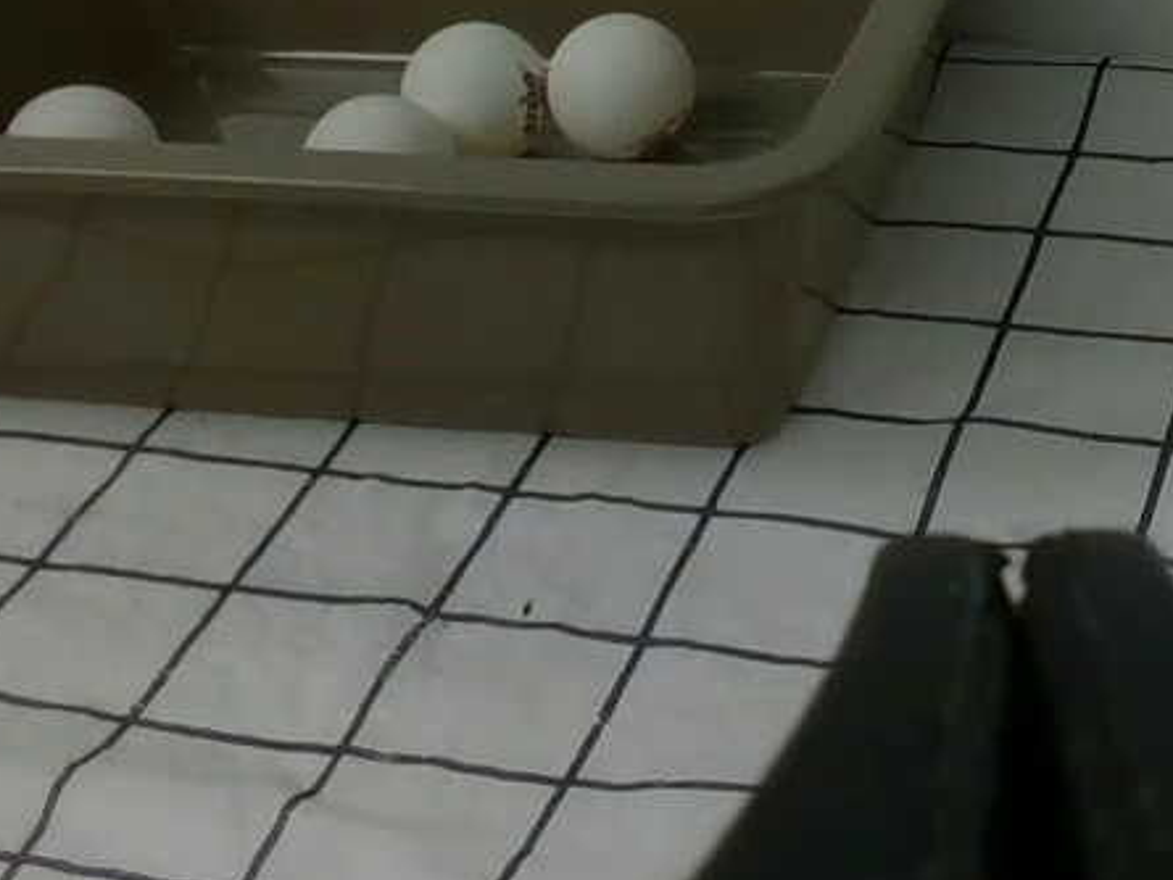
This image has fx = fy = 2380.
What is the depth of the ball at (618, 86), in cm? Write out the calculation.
True span ≈ 3.9 cm
Opposite edges: (546, 86), (694, 86)
Span in pixels = 694 − 546 = 148 px
Depth = focal length × true span / span in pixels = 2380 × 3.9 / 148 = 62.7 cm
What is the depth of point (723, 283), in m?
0.504
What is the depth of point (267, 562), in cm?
52.9
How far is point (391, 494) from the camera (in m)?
0.546
